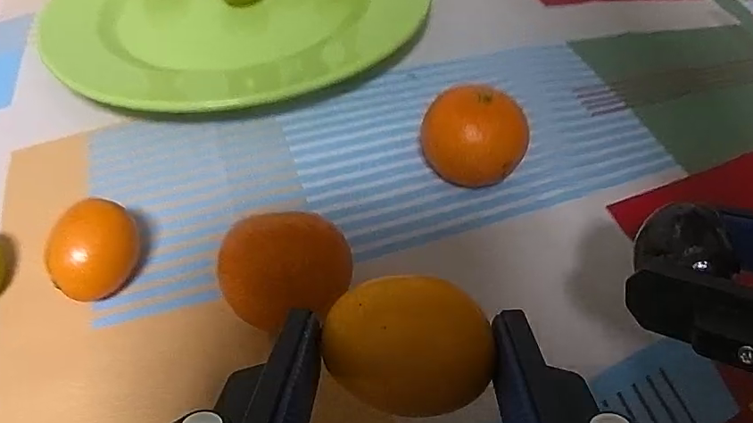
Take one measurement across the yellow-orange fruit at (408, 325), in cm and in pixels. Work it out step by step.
Real span ≈ 3.1 cm
Opposite edges: (408, 275), (408, 417)
Span in pixels = 417 - 275 = 142 px
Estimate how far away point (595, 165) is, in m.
0.234
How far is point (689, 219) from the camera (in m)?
0.137
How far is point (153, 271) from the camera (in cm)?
17.7
